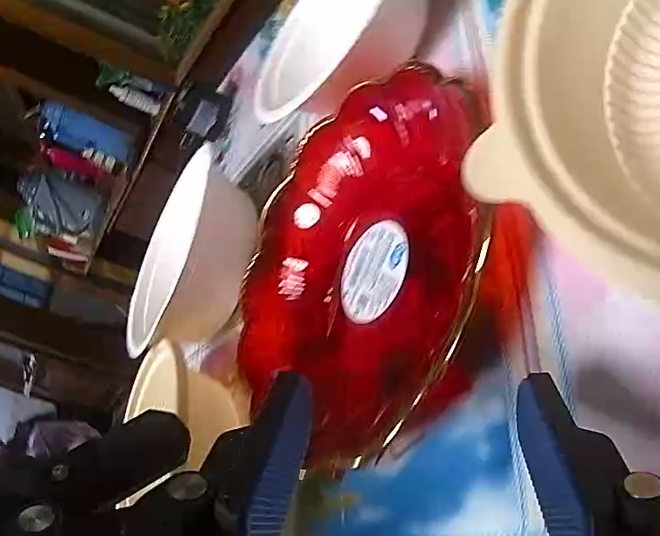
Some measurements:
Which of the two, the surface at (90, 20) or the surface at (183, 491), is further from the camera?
The surface at (90, 20)
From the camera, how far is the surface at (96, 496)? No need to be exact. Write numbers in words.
One hundred sixteen millimetres
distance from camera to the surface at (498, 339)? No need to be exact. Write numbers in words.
One hundred forty-eight millimetres
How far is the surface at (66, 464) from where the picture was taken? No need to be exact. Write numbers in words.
One hundred seventeen millimetres
